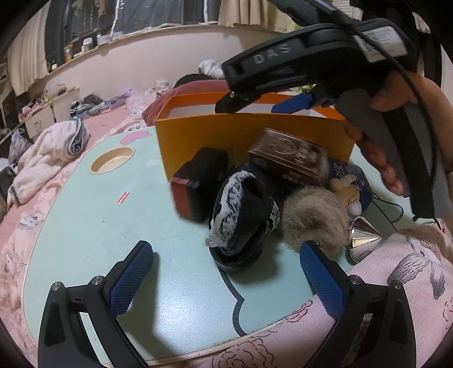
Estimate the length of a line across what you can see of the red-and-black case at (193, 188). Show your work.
True size ≈ 6.6 cm
Opposite edges: (181, 218), (210, 147)
Size in pixels = √((210 - 181)² + (218 - 147)²) = 77 px
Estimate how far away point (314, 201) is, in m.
0.101
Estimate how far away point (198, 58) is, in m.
1.044
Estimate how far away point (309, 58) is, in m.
0.061
